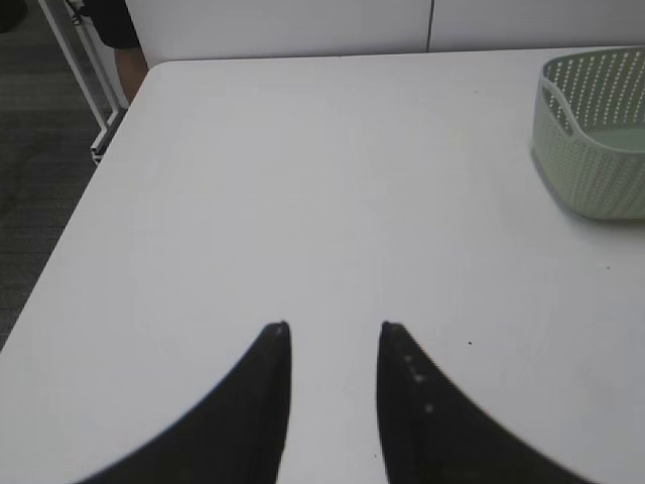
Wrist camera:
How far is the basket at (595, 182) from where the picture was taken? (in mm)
401 mm
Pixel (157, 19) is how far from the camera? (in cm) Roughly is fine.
65 cm
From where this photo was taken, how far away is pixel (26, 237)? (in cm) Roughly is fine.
145 cm
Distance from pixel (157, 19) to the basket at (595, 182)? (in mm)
554 mm
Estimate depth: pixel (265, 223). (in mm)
471 mm
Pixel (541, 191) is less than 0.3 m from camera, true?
no
